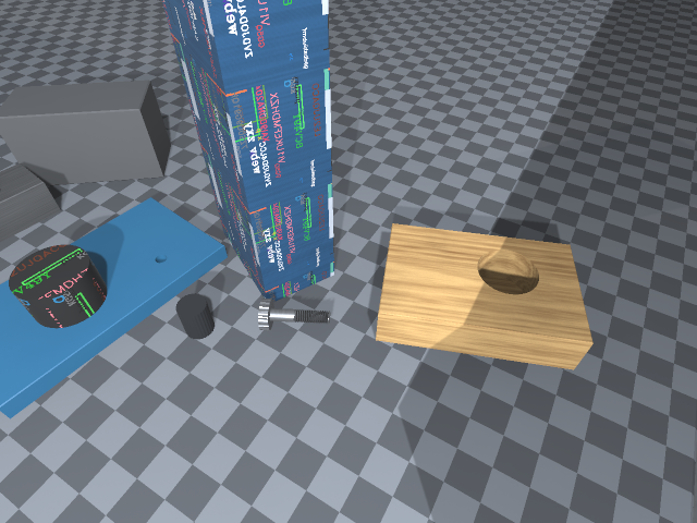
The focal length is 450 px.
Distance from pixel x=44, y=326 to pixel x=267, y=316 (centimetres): 13
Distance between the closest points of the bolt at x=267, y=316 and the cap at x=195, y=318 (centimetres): 3
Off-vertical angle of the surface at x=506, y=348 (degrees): 0
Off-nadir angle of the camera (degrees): 43
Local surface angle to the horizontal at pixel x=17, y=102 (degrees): 0
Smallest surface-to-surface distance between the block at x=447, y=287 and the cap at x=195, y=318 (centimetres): 10
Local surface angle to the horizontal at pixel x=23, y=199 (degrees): 89
